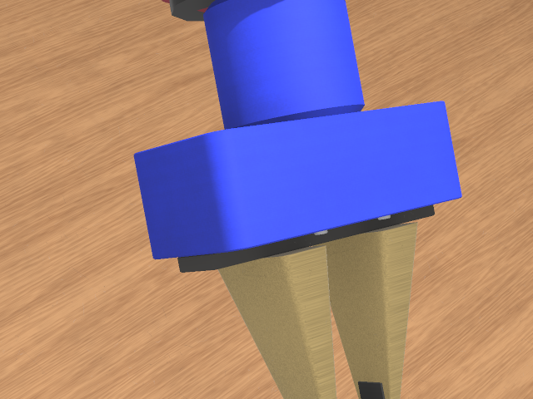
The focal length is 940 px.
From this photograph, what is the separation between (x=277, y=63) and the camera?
1.124 ft

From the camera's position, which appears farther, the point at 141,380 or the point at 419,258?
the point at 419,258

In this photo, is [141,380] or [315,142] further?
[141,380]

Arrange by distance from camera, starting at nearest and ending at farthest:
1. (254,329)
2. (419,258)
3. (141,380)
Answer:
1. (254,329)
2. (141,380)
3. (419,258)

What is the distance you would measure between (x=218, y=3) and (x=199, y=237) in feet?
0.297

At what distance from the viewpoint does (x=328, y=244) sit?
388 mm

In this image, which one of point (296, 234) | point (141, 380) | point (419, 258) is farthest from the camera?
point (419, 258)

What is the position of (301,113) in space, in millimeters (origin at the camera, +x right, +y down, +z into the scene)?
(13, -32, 343)

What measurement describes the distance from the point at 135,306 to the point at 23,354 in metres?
0.191

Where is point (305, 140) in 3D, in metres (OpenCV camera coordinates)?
(0.014, -0.021, 0.334)

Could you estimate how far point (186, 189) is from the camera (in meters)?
0.327

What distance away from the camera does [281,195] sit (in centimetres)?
32.4

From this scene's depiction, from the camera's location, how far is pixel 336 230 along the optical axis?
364 millimetres

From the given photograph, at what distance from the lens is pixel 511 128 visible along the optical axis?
6.452 ft

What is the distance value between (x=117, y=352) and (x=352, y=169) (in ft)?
3.779

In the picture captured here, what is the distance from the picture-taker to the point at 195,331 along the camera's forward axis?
1.495 meters

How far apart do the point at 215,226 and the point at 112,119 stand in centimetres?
145.7

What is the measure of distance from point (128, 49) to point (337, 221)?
1.586 metres

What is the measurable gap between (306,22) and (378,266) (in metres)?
0.099

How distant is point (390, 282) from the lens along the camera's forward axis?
0.368 meters

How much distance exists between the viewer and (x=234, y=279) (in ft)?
1.176

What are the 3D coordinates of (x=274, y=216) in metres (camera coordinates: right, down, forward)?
(0.003, 0.006, 0.321)

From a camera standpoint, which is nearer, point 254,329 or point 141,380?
point 254,329
